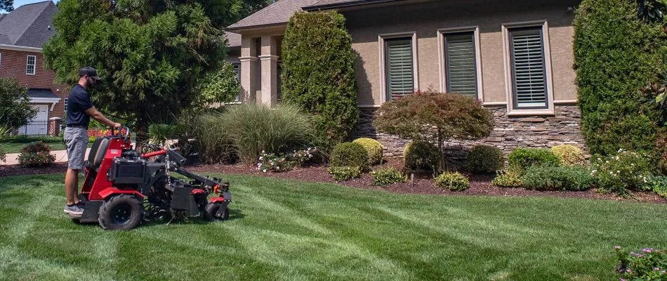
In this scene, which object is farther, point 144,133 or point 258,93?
point 258,93

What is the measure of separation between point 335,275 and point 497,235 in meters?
2.32

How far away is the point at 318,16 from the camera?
1126cm

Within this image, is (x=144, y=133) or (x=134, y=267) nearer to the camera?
(x=134, y=267)

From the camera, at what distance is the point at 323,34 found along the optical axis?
11.1 meters

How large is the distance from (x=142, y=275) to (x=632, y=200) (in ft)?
25.7

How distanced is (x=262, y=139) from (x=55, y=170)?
4708 millimetres

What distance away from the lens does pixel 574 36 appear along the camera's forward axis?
9648 mm

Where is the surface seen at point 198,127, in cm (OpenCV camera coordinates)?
(-351, -34, 1102)

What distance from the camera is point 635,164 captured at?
25.7 feet

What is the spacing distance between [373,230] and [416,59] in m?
7.56

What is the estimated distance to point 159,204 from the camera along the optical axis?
509 cm

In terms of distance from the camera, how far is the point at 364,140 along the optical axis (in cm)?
1092

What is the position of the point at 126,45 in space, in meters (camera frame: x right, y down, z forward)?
(-4.88, -2.24, 9.98)

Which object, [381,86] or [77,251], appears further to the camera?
[381,86]

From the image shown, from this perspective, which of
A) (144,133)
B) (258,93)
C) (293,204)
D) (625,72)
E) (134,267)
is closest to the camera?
(134,267)

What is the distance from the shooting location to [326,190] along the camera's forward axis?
7.95 m

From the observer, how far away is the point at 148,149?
6184 mm

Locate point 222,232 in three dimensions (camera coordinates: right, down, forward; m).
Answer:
(-1.23, 1.02, 4.72)

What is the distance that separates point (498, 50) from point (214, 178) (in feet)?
28.3

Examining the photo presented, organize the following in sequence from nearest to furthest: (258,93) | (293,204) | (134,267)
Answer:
(134,267)
(293,204)
(258,93)

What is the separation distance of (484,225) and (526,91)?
6.59 meters

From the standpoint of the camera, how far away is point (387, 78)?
1205 centimetres
